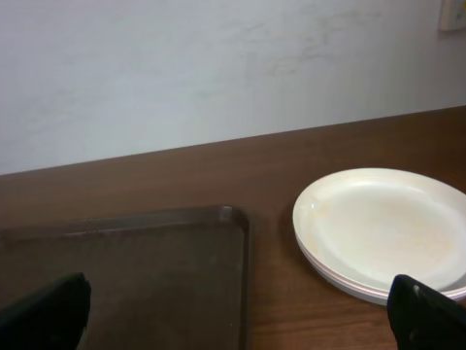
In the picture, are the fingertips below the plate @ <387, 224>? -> yes
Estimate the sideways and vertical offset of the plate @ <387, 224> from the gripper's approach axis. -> right by 16.1 cm, down by 11.9 cm
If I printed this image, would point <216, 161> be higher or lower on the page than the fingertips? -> higher
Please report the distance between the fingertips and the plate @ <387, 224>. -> 29.4 cm
